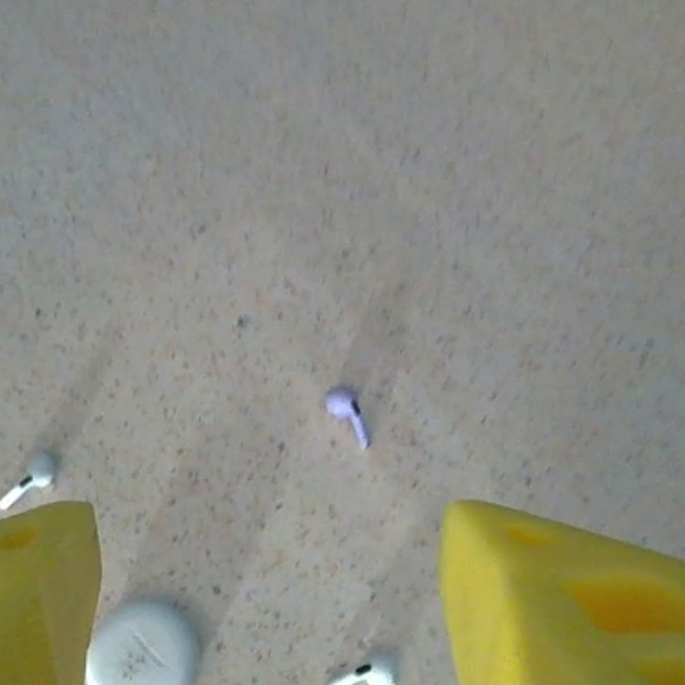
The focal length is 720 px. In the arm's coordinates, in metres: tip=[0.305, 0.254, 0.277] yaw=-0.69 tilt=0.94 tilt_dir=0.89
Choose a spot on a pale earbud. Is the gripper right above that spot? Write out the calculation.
Pale earbud: pixel (41, 464)
Where the gripper would land: (274, 611)
Offset right in the picture ≈ -0.116 m
Offset up in the picture ≈ 0.067 m
Picture right, in the arm's axes = (cos(yaw), sin(yaw)) = (cos(-0.69), sin(-0.69)) = (0.771, -0.637)
Picture up, in the arm's axes = (-sin(yaw), cos(yaw)) = (0.637, 0.771)
Move = offset right · picture right + offset up · picture up = -0.116 · (0.771, -0.637) + 0.067 · (0.637, 0.771) = (-0.047, 0.126) m
New position = tip + move = (0.305, 0.254) + (-0.047, 0.126) = (0.258, 0.380) m
Length of the move = √((-0.047)² + 0.126²) = 0.134 m
Lined up (within 0.02 m)? 0.134 ≥ 0.02, so no
